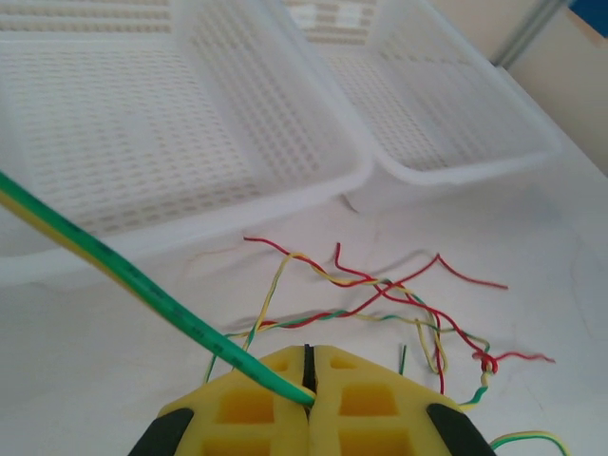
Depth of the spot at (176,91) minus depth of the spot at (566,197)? around -15.3 centimetres
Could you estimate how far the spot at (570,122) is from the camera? around 70.1 centimetres
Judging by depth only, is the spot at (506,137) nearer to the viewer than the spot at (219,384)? no
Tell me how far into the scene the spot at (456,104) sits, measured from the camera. around 48.1 centimetres
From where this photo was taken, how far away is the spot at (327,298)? around 32.3 centimetres
